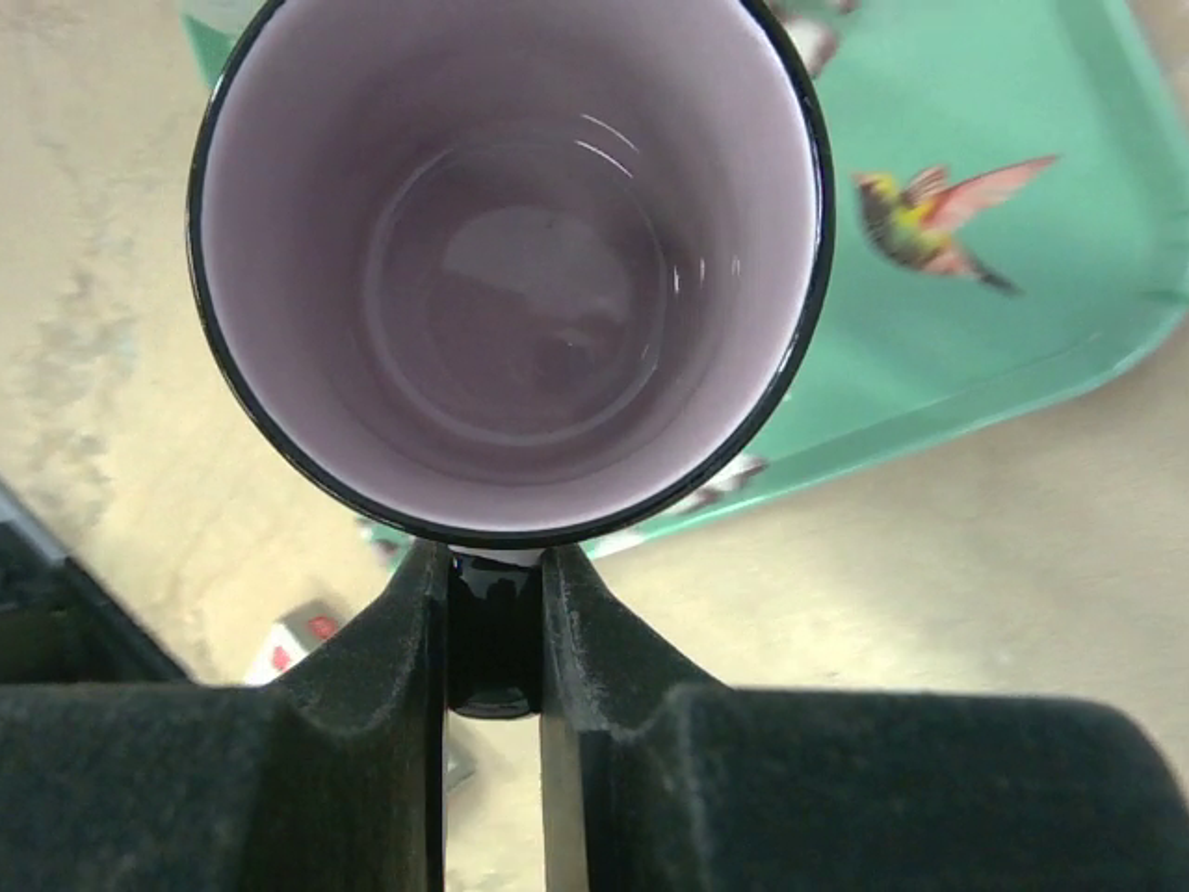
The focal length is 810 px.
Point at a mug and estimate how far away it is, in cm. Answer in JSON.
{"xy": [515, 181], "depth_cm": 15.0}
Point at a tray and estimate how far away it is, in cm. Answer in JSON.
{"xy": [968, 84], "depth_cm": 23.8}
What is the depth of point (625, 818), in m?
0.05
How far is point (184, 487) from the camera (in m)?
0.45
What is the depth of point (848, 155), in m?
0.26
